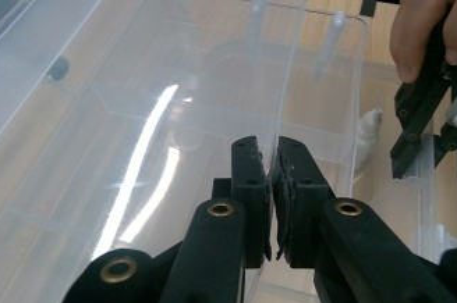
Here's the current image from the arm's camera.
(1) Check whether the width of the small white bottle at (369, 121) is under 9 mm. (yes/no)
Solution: no
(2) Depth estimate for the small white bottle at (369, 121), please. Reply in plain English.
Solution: Along the camera's viewing axis, the small white bottle at (369, 121) is 25.6 cm out.
